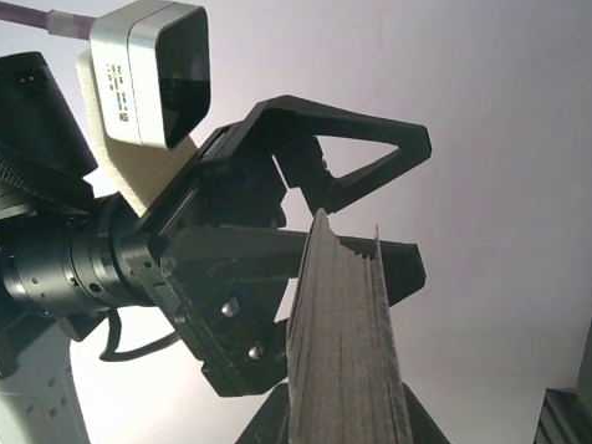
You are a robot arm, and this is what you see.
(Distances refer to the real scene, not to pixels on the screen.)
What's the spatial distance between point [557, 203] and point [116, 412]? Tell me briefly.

Just about 69.4 cm.

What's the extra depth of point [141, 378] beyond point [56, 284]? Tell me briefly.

Around 49.9 cm deeper.

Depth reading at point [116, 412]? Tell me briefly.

Roughly 75.4 cm from the viewpoint.

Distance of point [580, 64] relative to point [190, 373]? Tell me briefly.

Just about 64.4 cm.

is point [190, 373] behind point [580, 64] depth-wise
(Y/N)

Y

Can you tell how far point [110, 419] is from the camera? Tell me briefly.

Close to 76.0 cm.

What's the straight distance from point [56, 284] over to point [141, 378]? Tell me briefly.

I get 55.3 cm.

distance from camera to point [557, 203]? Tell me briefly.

55.4 cm.

